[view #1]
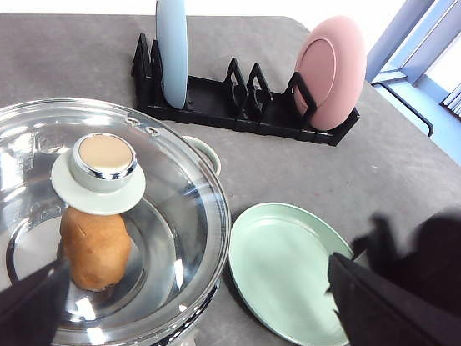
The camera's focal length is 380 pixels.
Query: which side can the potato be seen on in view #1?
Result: left
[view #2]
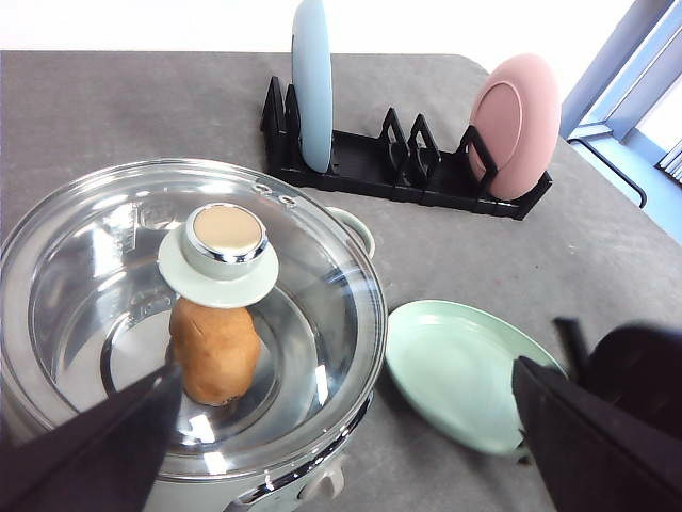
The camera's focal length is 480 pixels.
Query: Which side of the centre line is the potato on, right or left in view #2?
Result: left
